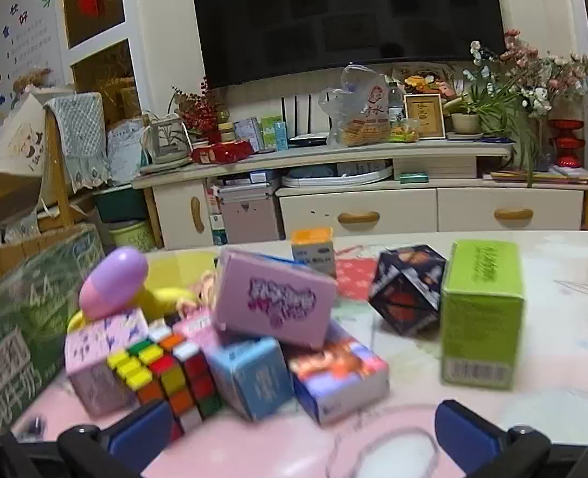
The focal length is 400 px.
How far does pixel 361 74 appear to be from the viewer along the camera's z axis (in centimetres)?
122.0

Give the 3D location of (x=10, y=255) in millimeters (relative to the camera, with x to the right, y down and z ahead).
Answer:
(-353, 5, 413)

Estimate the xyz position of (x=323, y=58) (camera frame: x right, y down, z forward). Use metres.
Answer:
(0.102, -0.686, 1.413)

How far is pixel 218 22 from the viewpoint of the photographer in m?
1.450

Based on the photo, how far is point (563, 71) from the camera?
3.582 ft

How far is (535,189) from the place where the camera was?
44.07 inches

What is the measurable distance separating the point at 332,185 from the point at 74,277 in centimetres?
106.0

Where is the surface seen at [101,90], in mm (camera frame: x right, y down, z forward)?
(-918, -752, 1708)

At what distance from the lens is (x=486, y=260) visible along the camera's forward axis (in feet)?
0.767

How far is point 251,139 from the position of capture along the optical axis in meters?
1.459

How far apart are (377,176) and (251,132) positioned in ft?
1.602

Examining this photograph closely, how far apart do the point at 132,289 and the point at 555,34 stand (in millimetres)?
1634

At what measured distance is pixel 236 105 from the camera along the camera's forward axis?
1593mm

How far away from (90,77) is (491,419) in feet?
6.820

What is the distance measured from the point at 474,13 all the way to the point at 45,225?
1.864m

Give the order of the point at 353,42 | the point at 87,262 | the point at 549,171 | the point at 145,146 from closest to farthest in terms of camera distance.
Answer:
the point at 87,262 → the point at 549,171 → the point at 353,42 → the point at 145,146

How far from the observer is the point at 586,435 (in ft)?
0.517

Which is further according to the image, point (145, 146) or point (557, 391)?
point (145, 146)

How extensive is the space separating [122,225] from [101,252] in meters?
1.373

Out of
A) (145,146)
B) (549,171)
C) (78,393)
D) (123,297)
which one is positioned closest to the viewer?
(78,393)

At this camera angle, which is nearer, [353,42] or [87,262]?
[87,262]

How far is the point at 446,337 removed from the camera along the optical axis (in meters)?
0.216

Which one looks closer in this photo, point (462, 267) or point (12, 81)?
point (462, 267)
